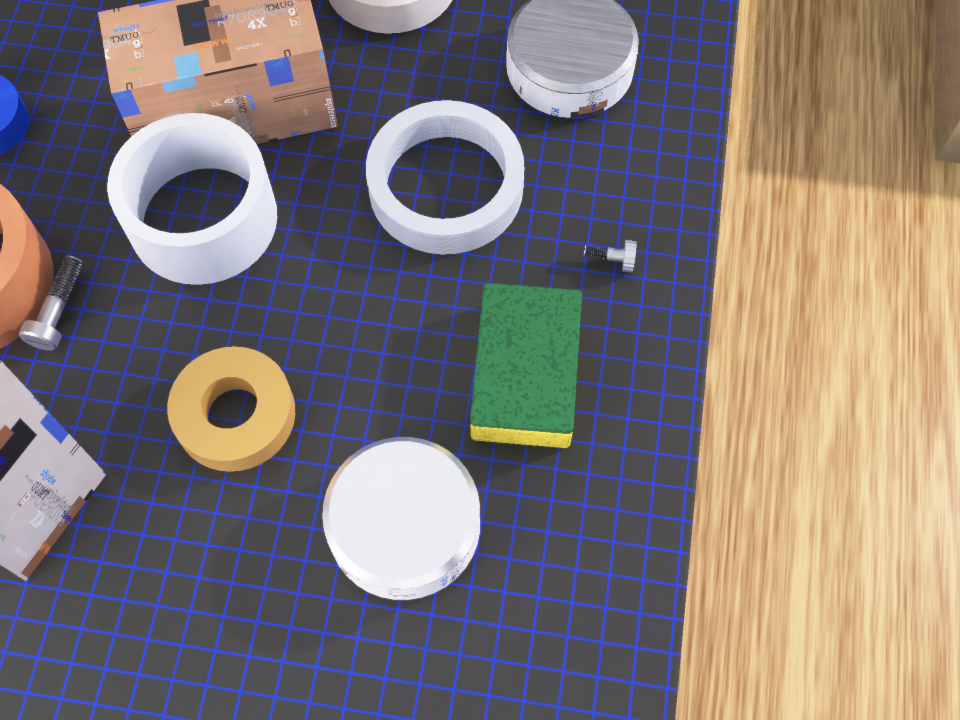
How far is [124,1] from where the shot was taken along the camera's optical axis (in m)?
0.82

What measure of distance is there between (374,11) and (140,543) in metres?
0.37

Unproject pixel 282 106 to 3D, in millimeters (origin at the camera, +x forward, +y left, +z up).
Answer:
(739, 124, 159)

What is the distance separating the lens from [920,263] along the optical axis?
1547mm

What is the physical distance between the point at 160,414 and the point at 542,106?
31.1 cm

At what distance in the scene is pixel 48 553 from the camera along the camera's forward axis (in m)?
0.66

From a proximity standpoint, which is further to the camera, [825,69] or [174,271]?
[825,69]

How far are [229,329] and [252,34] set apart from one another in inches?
6.97

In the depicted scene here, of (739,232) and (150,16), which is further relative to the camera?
(739,232)

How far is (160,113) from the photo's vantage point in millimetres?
716

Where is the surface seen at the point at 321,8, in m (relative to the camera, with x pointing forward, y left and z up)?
(0.813, 0.109, 0.243)

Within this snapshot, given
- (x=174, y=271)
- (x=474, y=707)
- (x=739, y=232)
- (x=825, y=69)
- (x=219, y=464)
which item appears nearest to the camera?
(x=474, y=707)

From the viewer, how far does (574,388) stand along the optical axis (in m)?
0.67

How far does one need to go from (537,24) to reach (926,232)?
0.98 metres

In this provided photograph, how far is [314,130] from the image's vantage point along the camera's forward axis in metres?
0.77

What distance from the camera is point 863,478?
142.8cm

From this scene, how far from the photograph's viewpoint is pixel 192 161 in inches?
29.61

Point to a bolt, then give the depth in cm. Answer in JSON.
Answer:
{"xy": [52, 308], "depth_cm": 70.2}
